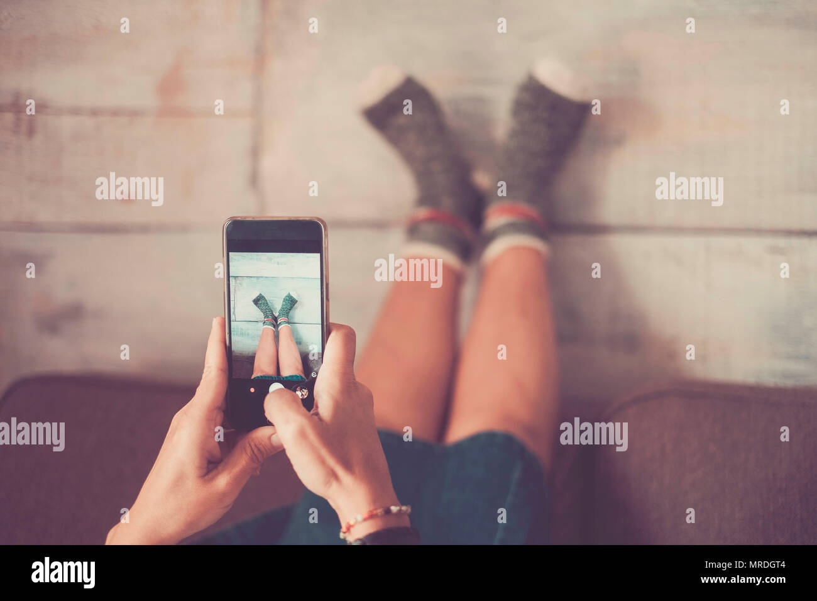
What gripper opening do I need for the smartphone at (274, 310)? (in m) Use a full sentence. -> To grasp the smartphone at (274, 310), the gripper must open about 0.067 m.
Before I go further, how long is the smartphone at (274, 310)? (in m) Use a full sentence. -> A ruler laid along the smartphone at (274, 310) would read about 0.135 m.
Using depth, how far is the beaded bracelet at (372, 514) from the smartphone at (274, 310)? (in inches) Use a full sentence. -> The actual distance between the beaded bracelet at (372, 514) and the smartphone at (274, 310) is close to 5.8 in.
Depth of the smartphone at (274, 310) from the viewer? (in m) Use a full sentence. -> The distance from the camera to the smartphone at (274, 310) is 0.372 m.
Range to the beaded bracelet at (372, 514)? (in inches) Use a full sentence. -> Relative to the camera, the beaded bracelet at (372, 514) sits at a depth of 14.7 in.
